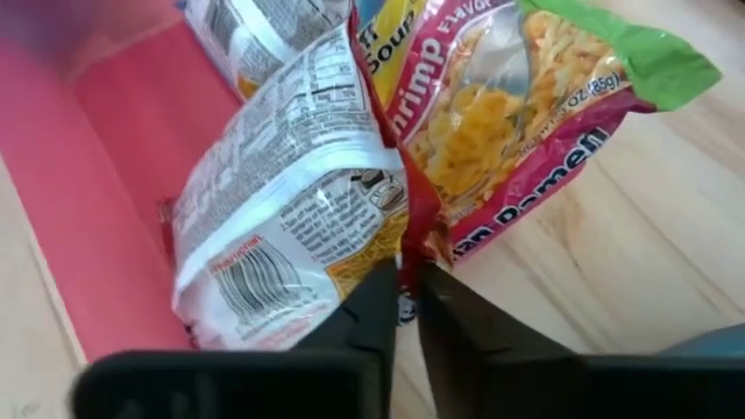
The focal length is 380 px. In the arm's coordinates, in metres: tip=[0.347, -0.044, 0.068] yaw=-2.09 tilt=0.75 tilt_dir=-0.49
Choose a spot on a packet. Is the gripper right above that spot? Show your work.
Packet: at (306, 203)
Going straight down, the gripper lands at: (399, 314)
Error right in the image ~ -0.028 m
Error up in the image ~ 0.016 m
Image right, in the arm's axes = (cos(yaw), sin(yaw)) = (cos(-2.09), sin(-2.09)) = (-0.496, -0.868)
Image up, in the arm's axes = (-sin(yaw), cos(yaw)) = (0.868, -0.496)
Move = error right * image right + error up * image up = -0.028 * (-0.496, -0.868) + 0.016 * (0.868, -0.496) = (0.028, 0.016) m
Goal = tip + move = (0.347, -0.044) + (0.028, 0.016) = (0.375, -0.028) m
Length of the move = sqrt(0.028**2 + 0.016**2) = 0.032 m
Lined up (within 0.02 m)? 0.032 >= 0.02, so no
